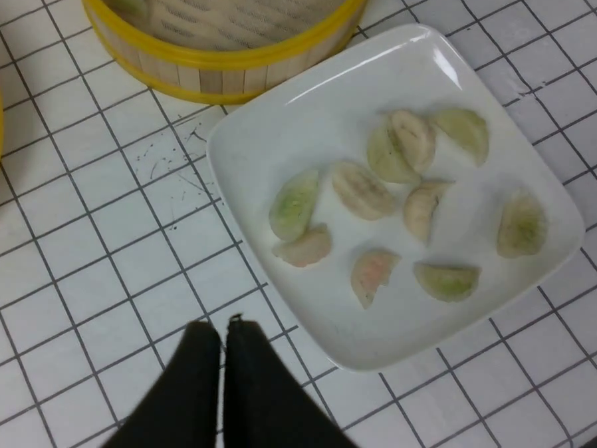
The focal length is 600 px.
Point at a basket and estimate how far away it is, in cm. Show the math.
Pixel: (205, 69)
Edge pixels: (98, 36), (351, 36)
Apparent size = 351 − 98 = 253 px
True size ≈ 21.2 cm
Distance = focal length × true size ÷ apparent size = 600 × 21.2 ÷ 253 = 50.3 cm
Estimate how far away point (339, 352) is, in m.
0.45
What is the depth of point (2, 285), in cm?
47.5
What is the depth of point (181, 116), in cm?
51.4
